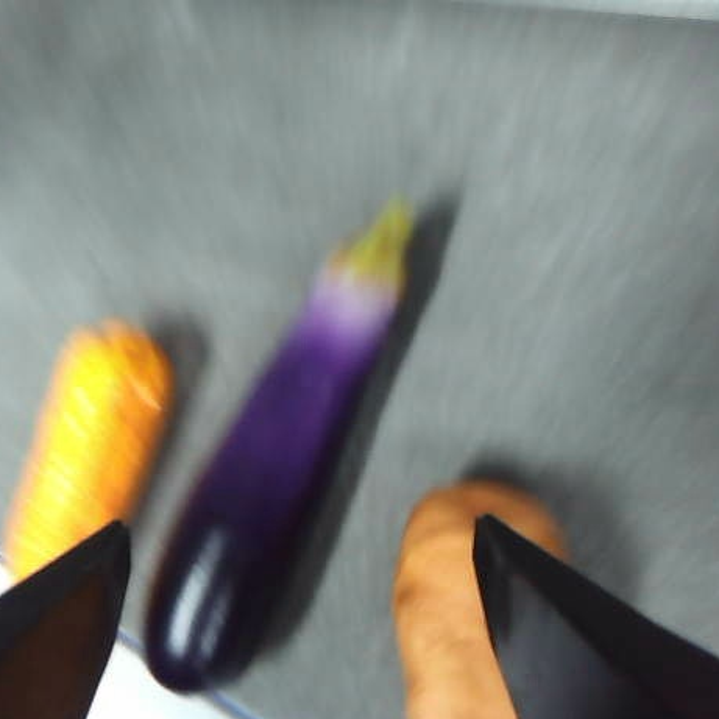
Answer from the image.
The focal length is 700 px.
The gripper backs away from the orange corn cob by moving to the right.
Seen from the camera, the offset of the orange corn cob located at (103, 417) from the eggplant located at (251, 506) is 6.2 centimeters to the left, 2.9 centimeters up and 3.9 centimeters forward.
